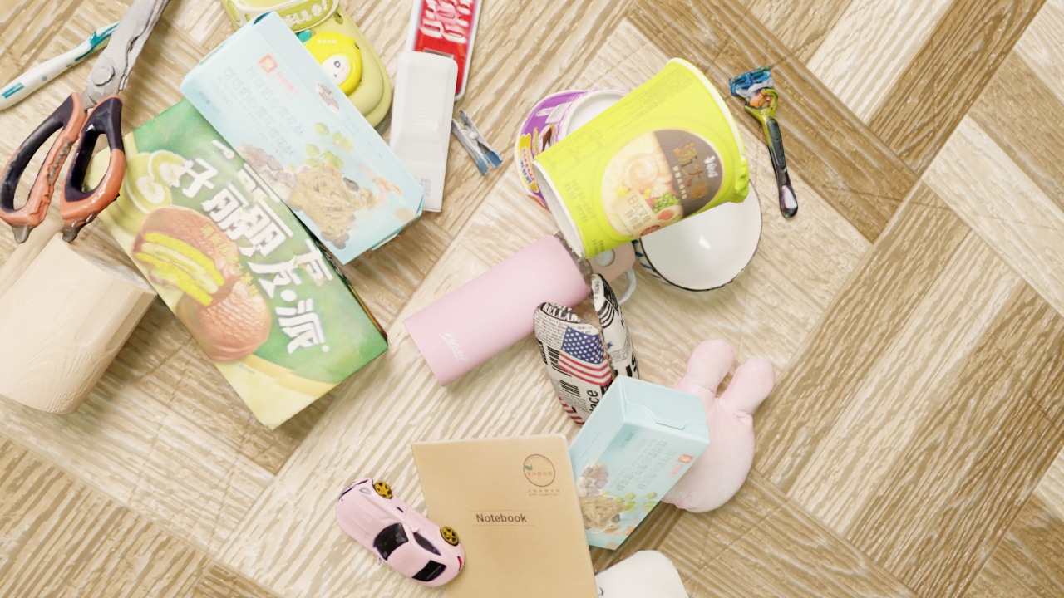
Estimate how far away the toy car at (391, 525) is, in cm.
64.4
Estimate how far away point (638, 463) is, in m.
0.612
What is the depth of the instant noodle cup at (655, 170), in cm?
53.7
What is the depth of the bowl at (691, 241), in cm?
67.1
